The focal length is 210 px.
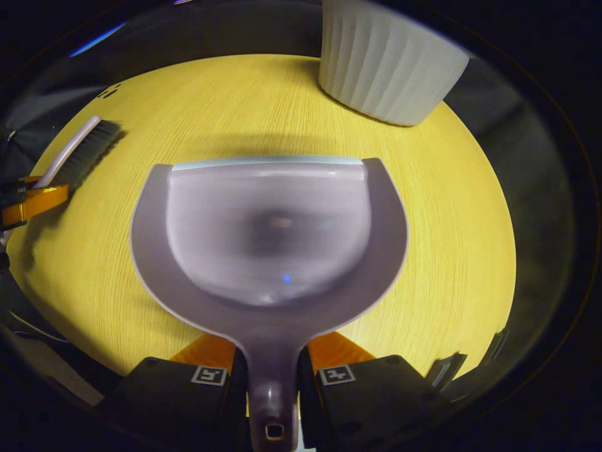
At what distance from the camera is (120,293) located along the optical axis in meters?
0.128

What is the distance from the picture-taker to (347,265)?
6.30 inches

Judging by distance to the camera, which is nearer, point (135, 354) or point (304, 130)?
point (135, 354)

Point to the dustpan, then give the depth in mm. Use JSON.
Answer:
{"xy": [269, 239], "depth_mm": 161}

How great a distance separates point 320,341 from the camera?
100 millimetres

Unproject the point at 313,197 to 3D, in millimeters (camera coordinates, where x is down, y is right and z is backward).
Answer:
(-28, 11, -171)

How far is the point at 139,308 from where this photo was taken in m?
0.129

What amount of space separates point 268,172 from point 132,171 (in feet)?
0.598

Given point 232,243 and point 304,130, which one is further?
point 304,130

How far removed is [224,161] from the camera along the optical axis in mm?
157

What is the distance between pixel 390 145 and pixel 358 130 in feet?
0.162

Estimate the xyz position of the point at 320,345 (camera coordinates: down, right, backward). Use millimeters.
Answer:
(77, 14, -96)

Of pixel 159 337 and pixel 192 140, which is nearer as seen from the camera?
pixel 159 337

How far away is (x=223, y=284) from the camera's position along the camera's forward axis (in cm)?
14.5

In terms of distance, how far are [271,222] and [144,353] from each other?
200 millimetres

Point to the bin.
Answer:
(385, 63)

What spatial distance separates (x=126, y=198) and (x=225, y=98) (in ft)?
0.716

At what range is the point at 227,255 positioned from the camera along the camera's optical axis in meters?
0.153

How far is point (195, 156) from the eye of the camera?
19.2 centimetres
